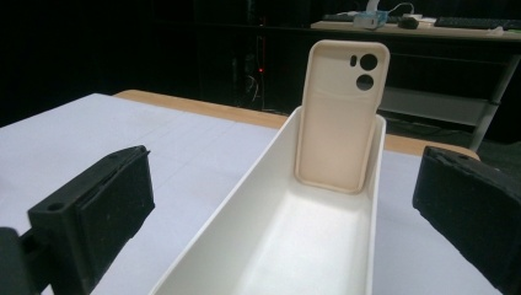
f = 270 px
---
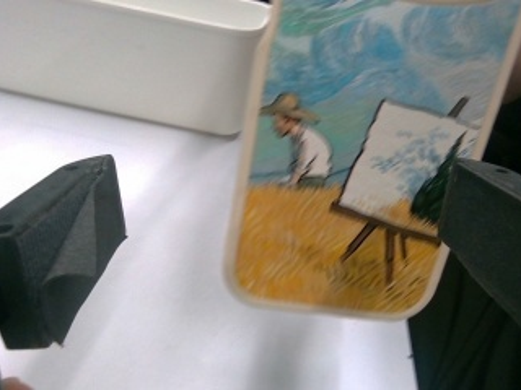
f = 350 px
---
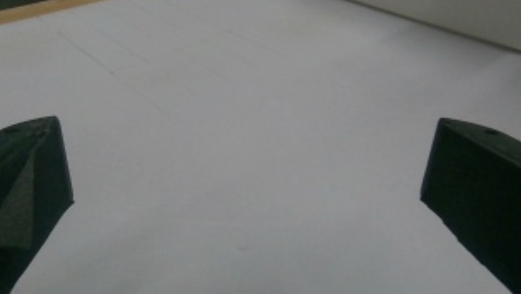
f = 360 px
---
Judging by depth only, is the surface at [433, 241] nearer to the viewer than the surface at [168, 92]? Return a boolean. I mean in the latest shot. true
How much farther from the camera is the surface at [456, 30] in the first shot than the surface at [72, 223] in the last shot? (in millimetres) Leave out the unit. 893
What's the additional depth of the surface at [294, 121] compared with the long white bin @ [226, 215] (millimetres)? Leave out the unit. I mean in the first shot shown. 114
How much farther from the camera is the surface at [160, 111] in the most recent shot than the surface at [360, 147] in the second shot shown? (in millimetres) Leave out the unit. 115
